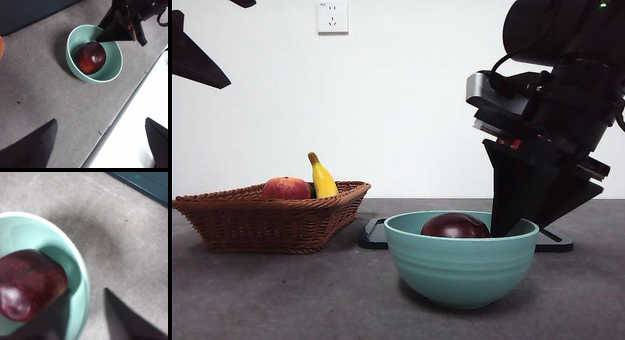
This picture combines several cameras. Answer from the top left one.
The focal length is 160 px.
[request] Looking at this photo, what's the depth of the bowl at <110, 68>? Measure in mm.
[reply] 341 millimeters.
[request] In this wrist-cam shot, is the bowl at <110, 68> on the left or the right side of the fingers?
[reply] Right.
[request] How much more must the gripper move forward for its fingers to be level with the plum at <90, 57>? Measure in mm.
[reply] 189 millimeters.
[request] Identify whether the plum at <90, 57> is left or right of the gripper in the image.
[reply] Left.
